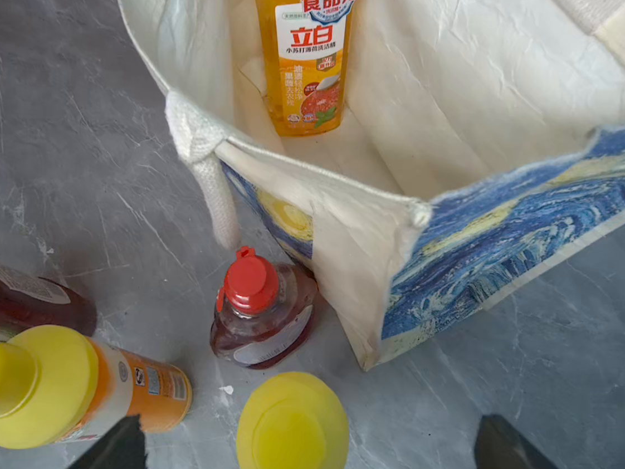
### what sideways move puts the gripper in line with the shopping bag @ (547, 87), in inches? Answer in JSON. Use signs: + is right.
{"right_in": 5.2}

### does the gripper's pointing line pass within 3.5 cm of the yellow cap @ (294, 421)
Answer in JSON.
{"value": false}

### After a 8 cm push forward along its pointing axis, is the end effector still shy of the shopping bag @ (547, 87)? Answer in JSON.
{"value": true}

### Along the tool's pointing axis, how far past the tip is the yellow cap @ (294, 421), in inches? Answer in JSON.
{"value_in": 1.7}

